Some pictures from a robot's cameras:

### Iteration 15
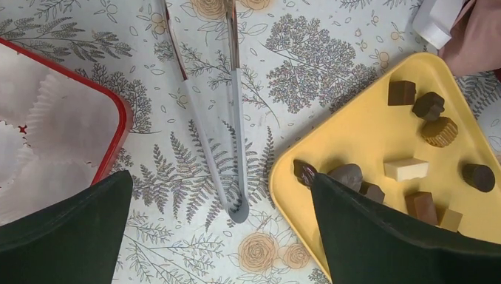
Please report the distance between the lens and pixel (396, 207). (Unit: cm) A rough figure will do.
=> 34

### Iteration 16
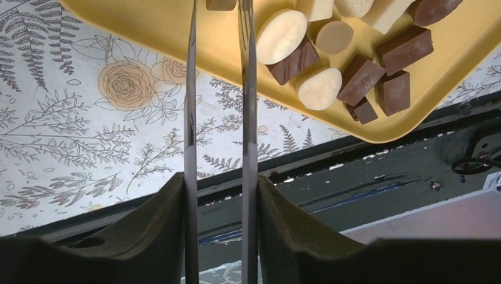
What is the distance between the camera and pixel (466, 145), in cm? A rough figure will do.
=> 35
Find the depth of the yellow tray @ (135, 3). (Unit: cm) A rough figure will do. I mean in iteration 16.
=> 19
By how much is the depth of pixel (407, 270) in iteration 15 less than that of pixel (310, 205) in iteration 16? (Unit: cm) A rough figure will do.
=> 29
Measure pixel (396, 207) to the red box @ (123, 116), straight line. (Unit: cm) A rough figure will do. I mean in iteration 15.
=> 28
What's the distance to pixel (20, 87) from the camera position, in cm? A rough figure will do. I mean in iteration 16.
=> 21
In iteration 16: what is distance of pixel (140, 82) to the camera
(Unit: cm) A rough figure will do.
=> 22
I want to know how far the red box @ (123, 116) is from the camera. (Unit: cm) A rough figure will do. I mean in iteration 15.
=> 21
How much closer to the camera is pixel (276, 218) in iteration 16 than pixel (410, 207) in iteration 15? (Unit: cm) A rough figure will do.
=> 24
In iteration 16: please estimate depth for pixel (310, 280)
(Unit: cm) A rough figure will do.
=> 6
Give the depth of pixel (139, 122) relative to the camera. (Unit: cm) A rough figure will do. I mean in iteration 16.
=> 25
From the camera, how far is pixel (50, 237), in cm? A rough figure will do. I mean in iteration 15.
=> 8
